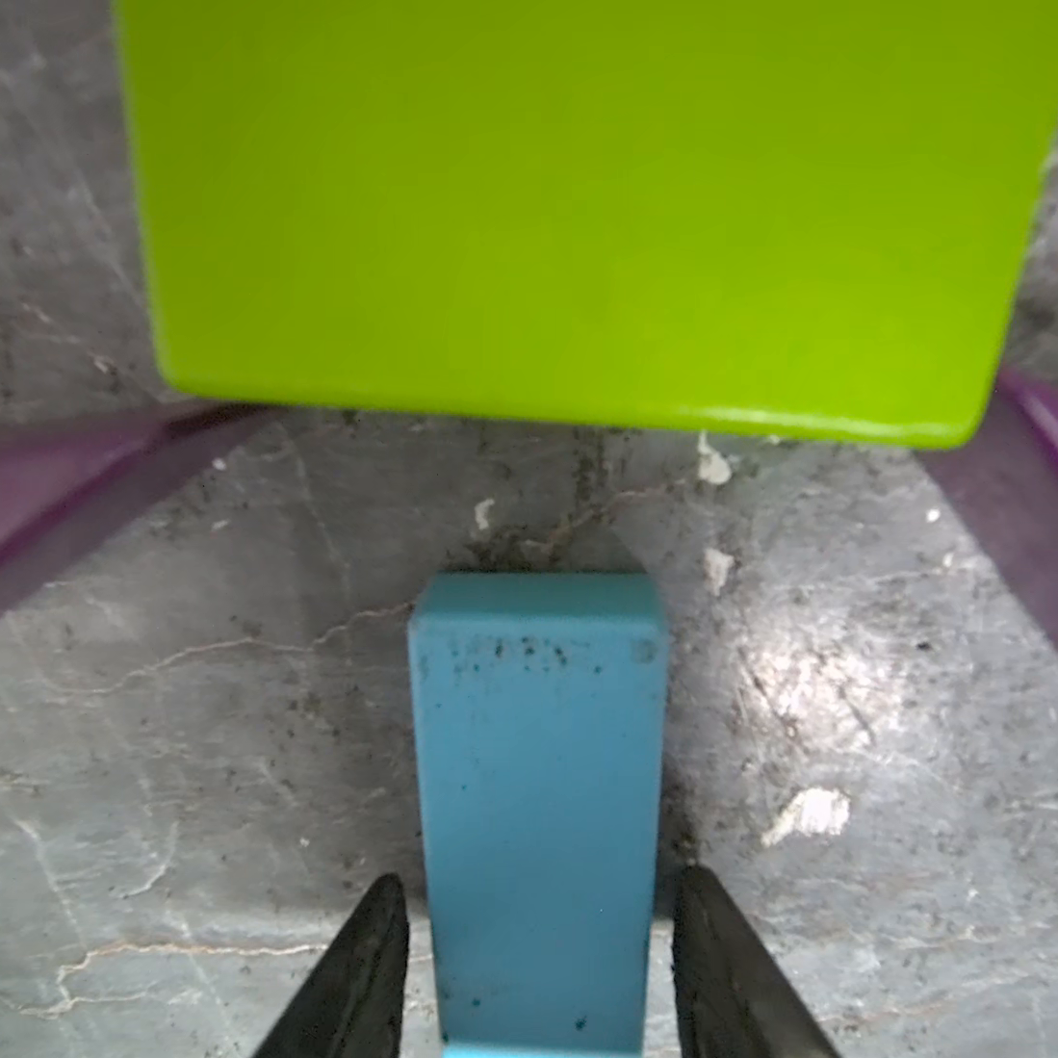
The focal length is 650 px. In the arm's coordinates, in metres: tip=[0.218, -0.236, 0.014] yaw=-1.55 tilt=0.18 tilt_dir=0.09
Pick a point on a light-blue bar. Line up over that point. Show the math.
Light-blue bar: at (536, 801)
Where the gripper would land: (538, 917)
Gap right in the picture ≈ 0.001 m
Gap up in the picture ≈ 0.029 m
Picture right, in the arm's axes = (cos(yaw), sin(yaw)) = (cos(-1.55), sin(-1.55)) = (0.021, -1.000)
Picture up, in the arm's axes = (-sin(yaw), cos(yaw)) = (1.000, 0.021)
Move = gap right · picture right + gap up · picture up = 0.001 · (0.021, -1.000) + 0.029 · (1.000, 0.021) = (0.029, 0.000) m
Target = tip + move = (0.218, -0.236) + (0.029, 0.000) = (0.247, -0.236) m
Length of the move = √(0.029² + 0.000²) = 0.029 m
Already lined up (within 0.02 m)? 0.029 ≥ 0.02, so no
